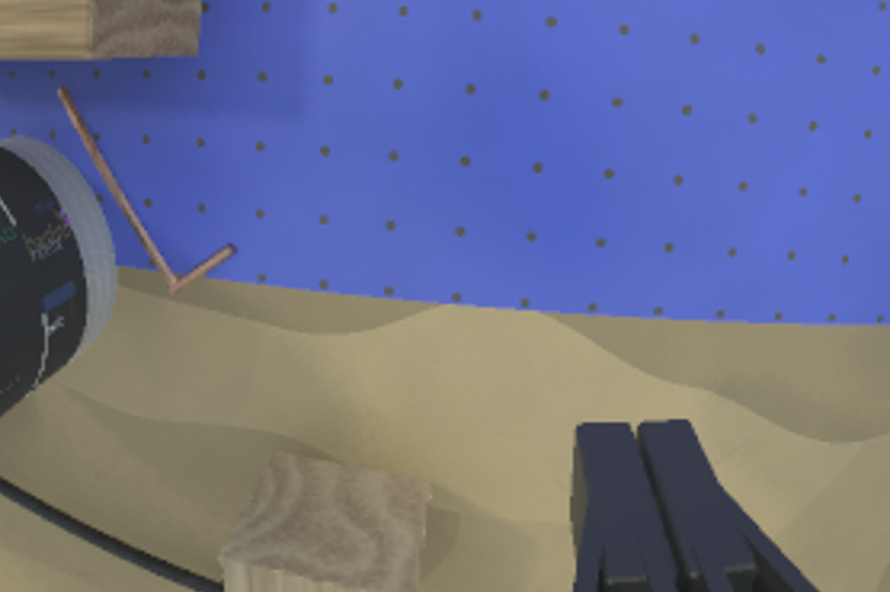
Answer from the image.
Query: How far from the tips of my gripper is the hex key near 129,212? Use a full sentence.
Result: From the fingertips, the distance to the hex key near 129,212 comes to 5.4 in.
Query: To aim at the block near 328,574, must I shift up or down in what my camera sees? Use a full sentence.
Result: For the jaws to point directly at the block near 328,574, the camera frame direction is down.
Query: I want to know the distance between the gripper fingertips and the surface at 801,206. Use a full sentence.
Result: The distance from the fingertips to the surface at 801,206 is 3.4 in.
Query: After going 5.3 in forward, am I still short of the surface at 424,260? (Y/N)
Result: N
